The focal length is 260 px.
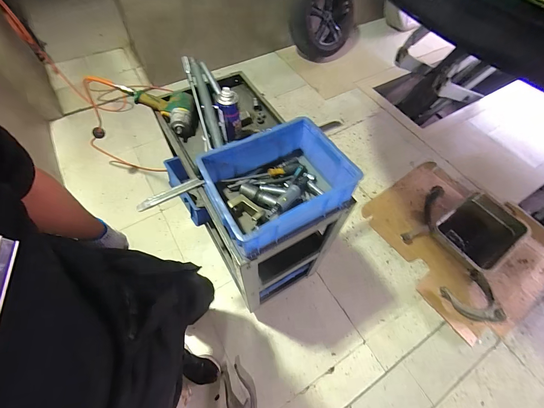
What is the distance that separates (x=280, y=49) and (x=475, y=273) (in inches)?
86.95

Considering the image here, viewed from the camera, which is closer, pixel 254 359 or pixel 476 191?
pixel 254 359

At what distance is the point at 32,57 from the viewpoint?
202.0cm

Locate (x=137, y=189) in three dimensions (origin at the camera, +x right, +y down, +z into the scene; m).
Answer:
(-0.832, -0.087, 1.612)

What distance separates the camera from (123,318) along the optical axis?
343 mm

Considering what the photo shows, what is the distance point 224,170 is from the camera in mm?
707

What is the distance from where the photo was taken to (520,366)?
112.6 centimetres

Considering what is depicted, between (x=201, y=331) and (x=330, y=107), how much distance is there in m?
1.69

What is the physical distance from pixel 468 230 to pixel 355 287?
31.59 inches

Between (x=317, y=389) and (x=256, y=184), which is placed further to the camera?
(x=317, y=389)

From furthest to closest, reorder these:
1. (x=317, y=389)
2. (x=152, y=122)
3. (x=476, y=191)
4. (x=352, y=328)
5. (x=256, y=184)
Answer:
(x=152, y=122)
(x=476, y=191)
(x=352, y=328)
(x=317, y=389)
(x=256, y=184)

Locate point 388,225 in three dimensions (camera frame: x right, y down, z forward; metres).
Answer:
(0.666, 0.121, 1.484)

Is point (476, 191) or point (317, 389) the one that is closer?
point (317, 389)

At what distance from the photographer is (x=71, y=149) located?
1.69m

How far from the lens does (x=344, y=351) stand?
1.17m

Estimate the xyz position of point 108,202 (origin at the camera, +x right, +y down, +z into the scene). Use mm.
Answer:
(-984, -8, 1560)

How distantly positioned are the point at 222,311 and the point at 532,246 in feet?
5.35

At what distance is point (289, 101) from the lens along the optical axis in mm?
2034

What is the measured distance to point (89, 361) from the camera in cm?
28.3

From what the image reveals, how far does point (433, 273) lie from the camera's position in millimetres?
1396

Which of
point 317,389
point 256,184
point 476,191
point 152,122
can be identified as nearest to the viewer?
point 256,184

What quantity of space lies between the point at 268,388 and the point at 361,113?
1.75 metres

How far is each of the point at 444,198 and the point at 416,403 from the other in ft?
3.37
